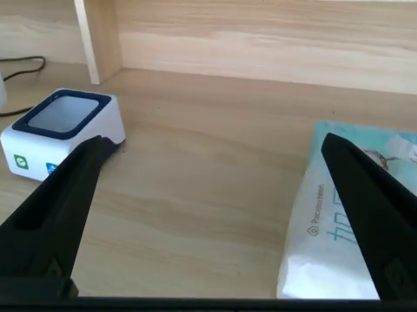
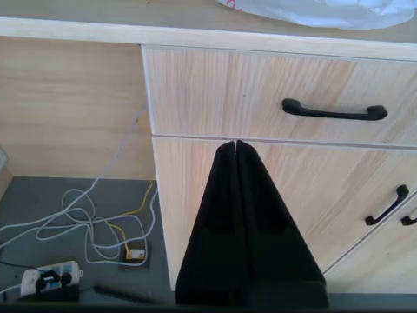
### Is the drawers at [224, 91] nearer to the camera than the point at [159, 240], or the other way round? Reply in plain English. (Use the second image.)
The drawers at [224, 91] are closest.

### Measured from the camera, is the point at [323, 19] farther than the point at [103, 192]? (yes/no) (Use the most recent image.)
no

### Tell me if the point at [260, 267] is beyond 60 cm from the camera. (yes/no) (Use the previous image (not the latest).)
no

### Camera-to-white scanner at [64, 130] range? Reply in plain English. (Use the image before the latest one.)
The white scanner at [64, 130] sits about 28.5 cm away.

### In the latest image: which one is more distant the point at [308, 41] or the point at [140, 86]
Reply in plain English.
I'd go with the point at [140, 86].

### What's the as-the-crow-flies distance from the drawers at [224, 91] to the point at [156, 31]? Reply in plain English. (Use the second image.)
Straight line: 9.6 cm.

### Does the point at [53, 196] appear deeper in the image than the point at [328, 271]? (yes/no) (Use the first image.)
no

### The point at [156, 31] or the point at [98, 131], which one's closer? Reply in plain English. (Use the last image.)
Should be the point at [156, 31].

